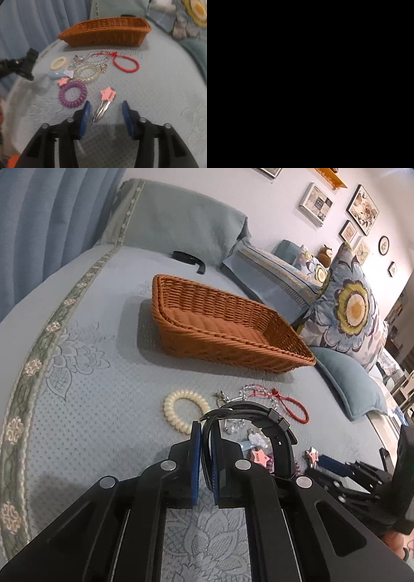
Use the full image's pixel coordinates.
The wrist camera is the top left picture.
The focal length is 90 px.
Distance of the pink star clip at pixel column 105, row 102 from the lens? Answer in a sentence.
The image puts the pink star clip at pixel column 105, row 102 at a depth of 125 mm.
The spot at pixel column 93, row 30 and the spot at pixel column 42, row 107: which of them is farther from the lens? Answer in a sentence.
Comparing the spot at pixel column 93, row 30 with the spot at pixel column 42, row 107, the object at greater depth is the spot at pixel column 93, row 30.
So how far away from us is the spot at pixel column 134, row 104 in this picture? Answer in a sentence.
The image puts the spot at pixel column 134, row 104 at a depth of 120 mm.
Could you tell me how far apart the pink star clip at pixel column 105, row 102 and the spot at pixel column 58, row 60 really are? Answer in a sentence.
The distance separating the pink star clip at pixel column 105, row 102 and the spot at pixel column 58, row 60 is roughly 204 mm.
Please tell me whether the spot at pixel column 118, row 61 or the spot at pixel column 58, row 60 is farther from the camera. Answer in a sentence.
Of the spot at pixel column 118, row 61 and the spot at pixel column 58, row 60, the one farther from the camera is the spot at pixel column 58, row 60.
